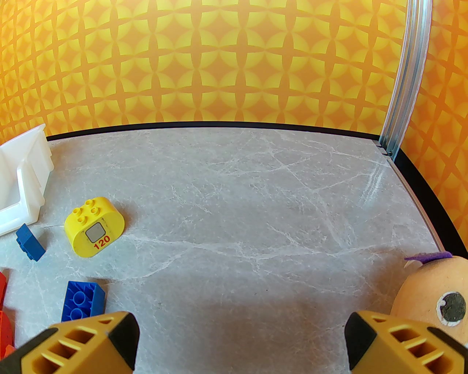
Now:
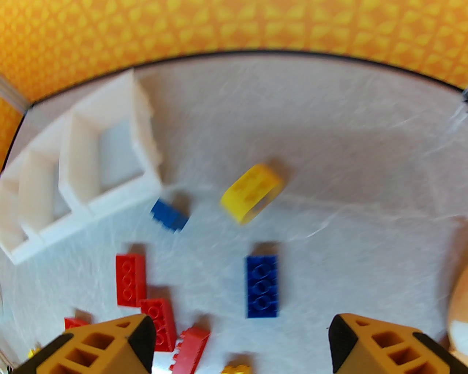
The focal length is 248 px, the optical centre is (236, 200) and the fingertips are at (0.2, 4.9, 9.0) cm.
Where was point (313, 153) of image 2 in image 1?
[169, 198]
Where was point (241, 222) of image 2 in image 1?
[75, 250]
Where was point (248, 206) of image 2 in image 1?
[79, 228]
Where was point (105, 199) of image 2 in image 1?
out of view
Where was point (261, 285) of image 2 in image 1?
[77, 315]
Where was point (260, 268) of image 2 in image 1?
[77, 295]
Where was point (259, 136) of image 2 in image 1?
[124, 185]
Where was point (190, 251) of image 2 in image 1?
[38, 280]
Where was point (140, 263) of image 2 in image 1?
[3, 284]
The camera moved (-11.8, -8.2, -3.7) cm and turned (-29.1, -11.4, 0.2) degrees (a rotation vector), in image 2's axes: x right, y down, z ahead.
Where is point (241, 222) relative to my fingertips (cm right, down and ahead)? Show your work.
Same point in image 1: (75, 250)
Lens distortion: too large to triangulate
Estimated depth ≈ 25.8 cm
Right of the camera = (x - centre x) * depth / focal length = (241 - 236) * 25.8 / 248 = 0.5 cm
Down from the camera = (y - centre y) * depth / focal length = (222 - 200) * 25.8 / 248 = 2.3 cm
Offset = (right, down, depth) - fingertips = (0.5, 2.3, 25.8) - (0.2, 4.9, 9.0) = (0.3, -2.6, 16.8) cm
Between the fingers? no
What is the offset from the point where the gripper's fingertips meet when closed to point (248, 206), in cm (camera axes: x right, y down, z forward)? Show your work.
Same point in image 1: (79, 228)
Lens distortion: too large to triangulate
Estimated depth ≈ 24.2 cm
Right of the camera = (x - centre x) * depth / focal length = (248 - 236) * 24.2 / 248 = 1.2 cm
Down from the camera = (y - centre y) * depth / focal length = (206 - 200) * 24.2 / 248 = 0.6 cm
Offset = (right, down, depth) - fingertips = (1.2, 0.6, 24.2) - (0.2, 4.9, 9.0) = (1.0, -4.3, 15.2) cm
Between the fingers? no
